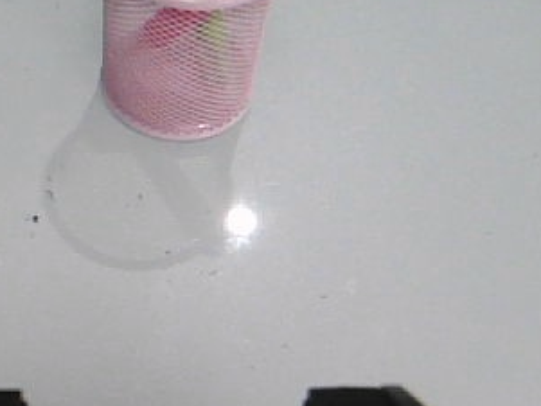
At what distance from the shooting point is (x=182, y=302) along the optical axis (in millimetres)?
398

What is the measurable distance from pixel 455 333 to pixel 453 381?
0.079 ft

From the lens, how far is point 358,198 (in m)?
0.448

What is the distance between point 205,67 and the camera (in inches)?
16.01

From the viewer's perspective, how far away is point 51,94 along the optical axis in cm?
45.2

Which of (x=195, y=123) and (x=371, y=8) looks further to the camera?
(x=371, y=8)

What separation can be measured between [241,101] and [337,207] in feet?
0.234

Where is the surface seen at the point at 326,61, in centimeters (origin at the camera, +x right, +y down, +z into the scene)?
(3.0, -7.7, 49.6)

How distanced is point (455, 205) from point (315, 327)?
0.103 metres

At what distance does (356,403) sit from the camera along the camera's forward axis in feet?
0.364

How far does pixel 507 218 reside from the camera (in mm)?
456

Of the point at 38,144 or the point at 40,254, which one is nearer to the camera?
the point at 40,254

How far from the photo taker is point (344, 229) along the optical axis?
1.430 feet

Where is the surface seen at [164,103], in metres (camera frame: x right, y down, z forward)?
(-0.051, -0.048, 0.425)

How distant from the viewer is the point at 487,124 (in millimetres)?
489

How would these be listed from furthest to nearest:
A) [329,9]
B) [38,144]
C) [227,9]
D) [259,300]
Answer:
[329,9] → [38,144] → [259,300] → [227,9]

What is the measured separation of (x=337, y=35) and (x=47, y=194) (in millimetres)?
193

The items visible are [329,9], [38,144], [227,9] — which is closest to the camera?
[227,9]

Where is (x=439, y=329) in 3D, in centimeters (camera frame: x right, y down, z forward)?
(7.5, 5.7, 41.4)

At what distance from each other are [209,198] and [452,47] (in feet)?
0.578

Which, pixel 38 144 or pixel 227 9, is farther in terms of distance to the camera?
pixel 38 144

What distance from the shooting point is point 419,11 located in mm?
530

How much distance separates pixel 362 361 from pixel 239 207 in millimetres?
94
